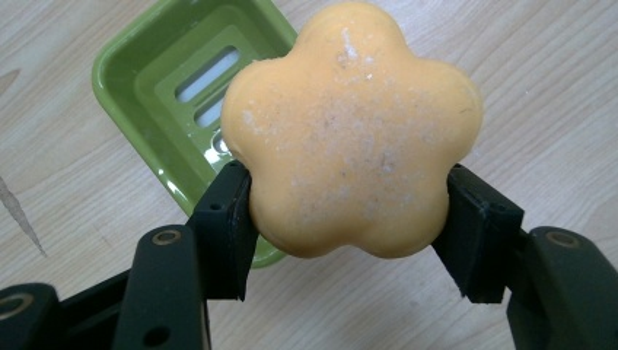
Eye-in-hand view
Q1. Does the orange flower-shaped soap at 350,117 measure less than 14 cm from side to side? Write 1 for yes and 0 for no.
A1. 1

Q2. Estimate, in the real 3D scene, the distance from the green soap dish at 168,64 to the orange flower-shaped soap at 350,117. A rough figure will do. Tell me briefly.
A2. Looks like 14 cm.

Q3. I need to know which is nearer the camera, the orange flower-shaped soap at 350,117 or the green soap dish at 168,64. Answer in a sentence.
A3. Pretty sure it's the orange flower-shaped soap.

